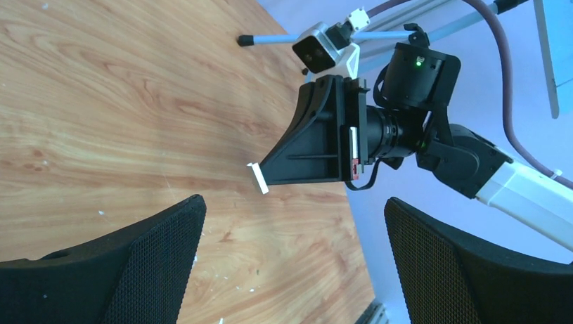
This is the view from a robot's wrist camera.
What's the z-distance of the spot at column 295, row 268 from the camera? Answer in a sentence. That's 460 mm.
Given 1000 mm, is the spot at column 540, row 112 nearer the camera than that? yep
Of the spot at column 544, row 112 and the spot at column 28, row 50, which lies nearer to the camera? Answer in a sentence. The spot at column 28, row 50 is in front.
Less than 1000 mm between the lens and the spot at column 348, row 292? yep
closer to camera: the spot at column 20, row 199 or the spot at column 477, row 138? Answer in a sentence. The spot at column 20, row 199 is nearer the lens.
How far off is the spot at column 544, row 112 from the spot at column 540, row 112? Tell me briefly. approx 8 mm
